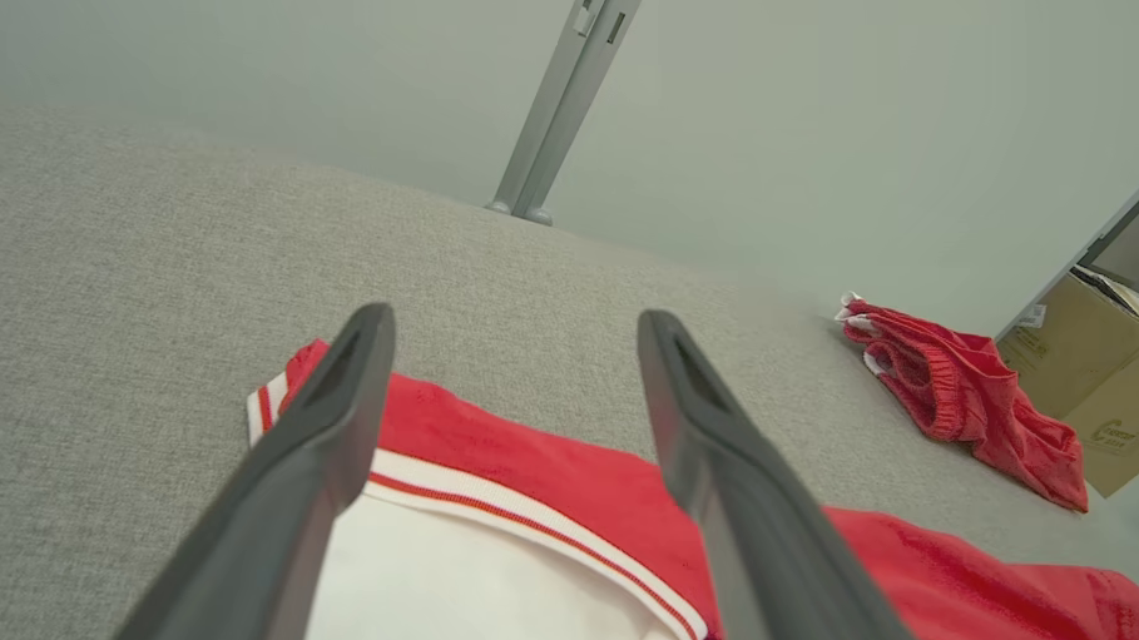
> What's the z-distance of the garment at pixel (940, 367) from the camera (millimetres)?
Estimated at 373 millimetres.
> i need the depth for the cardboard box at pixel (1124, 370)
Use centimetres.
The cardboard box at pixel (1124, 370) sits about 81.0 centimetres away.
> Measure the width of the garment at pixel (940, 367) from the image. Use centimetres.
Around 6.3 centimetres, I'd say.
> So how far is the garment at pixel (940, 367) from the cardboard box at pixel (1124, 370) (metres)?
roughly 0.738 metres
